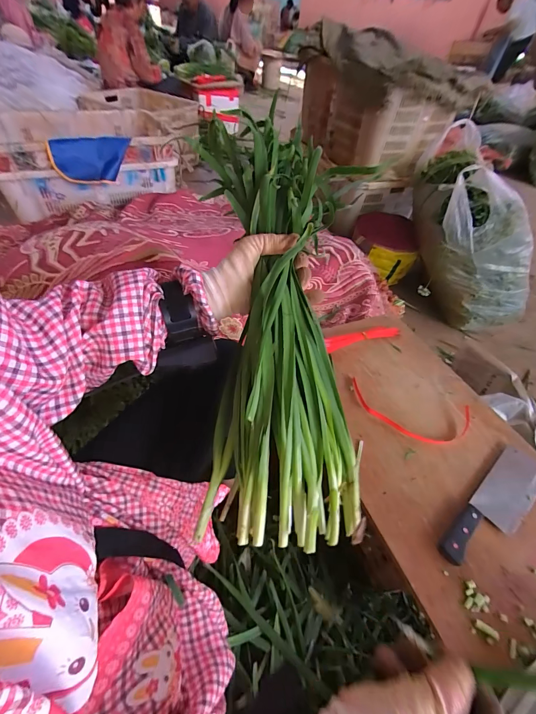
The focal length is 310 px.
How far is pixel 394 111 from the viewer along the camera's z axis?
3.888 ft

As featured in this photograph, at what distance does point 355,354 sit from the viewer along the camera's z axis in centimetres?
72.5

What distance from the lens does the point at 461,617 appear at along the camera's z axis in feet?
1.350

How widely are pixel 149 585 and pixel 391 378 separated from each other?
22.31 inches

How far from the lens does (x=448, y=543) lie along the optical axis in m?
0.456

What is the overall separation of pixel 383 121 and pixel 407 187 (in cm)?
30.2

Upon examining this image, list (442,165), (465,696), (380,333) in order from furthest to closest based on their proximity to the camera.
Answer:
(442,165)
(380,333)
(465,696)

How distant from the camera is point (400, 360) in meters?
0.715

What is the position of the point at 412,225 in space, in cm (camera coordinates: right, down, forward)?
(61.3, -56.1, 131.3)

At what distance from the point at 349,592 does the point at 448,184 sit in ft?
4.234

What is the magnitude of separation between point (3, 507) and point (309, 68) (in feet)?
6.138

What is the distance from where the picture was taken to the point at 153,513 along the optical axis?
385 mm

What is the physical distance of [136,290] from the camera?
0.312 metres

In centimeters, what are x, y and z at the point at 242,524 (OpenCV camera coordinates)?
(-2.5, 16.2, 29.7)

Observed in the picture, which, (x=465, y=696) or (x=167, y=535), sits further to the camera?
(x=167, y=535)

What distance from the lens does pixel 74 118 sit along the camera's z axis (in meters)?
1.279

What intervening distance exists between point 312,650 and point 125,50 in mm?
2917

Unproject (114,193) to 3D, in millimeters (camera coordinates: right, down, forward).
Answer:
(-595, -635, 1198)

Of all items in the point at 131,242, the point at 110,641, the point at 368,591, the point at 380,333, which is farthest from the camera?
the point at 380,333

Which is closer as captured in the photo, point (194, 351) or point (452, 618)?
point (194, 351)

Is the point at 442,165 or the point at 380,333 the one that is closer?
the point at 380,333

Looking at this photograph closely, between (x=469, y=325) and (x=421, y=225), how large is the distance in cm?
44.4

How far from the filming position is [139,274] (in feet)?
1.059
